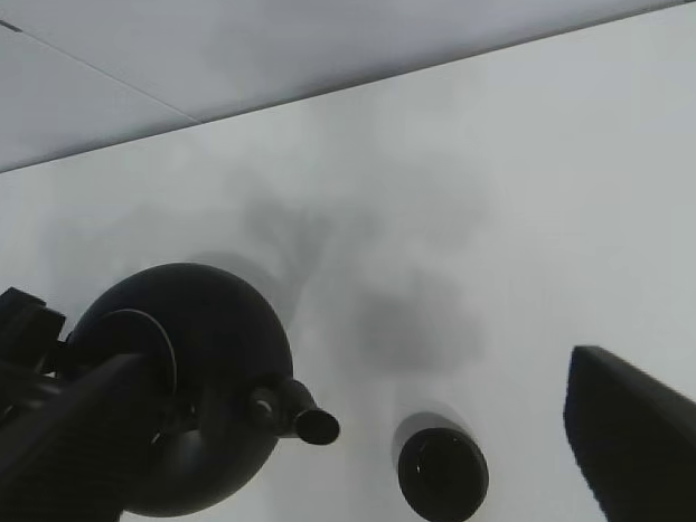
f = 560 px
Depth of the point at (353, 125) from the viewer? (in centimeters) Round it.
I'd say 42 cm.
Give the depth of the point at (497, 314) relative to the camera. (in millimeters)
The camera is 352 mm from the point at (497, 314).
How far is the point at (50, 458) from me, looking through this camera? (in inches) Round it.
Somewhere near 3 in.
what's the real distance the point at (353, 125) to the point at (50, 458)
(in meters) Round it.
0.36 m
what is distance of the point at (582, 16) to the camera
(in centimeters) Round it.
Approximately 37 cm.
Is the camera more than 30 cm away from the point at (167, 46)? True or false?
true
